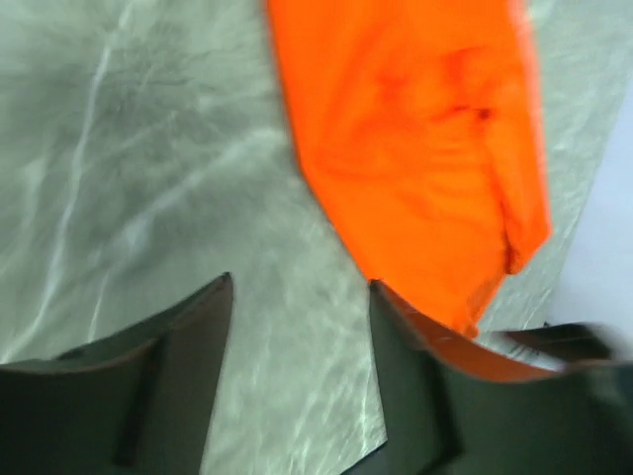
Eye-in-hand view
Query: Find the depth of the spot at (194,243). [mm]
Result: Roughly 191 millimetres from the viewpoint.
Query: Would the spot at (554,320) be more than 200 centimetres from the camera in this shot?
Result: No
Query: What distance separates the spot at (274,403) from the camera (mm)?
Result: Roughly 271 millimetres.
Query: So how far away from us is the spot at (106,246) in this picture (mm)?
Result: 164 millimetres, roughly.
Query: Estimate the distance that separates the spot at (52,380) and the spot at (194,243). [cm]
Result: I get 14.6 centimetres.
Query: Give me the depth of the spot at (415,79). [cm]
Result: Depth: 25.2 centimetres.
